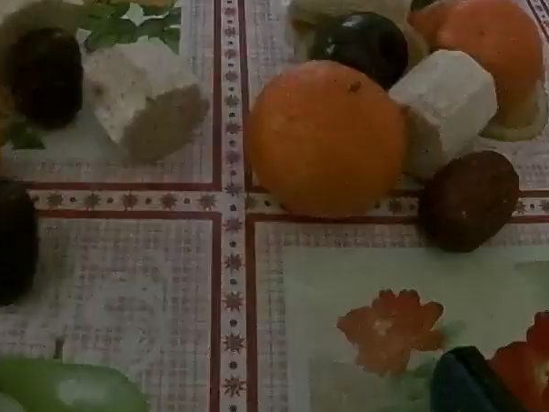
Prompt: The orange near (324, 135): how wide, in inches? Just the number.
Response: 1.4

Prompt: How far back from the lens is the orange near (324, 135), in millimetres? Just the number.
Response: 111

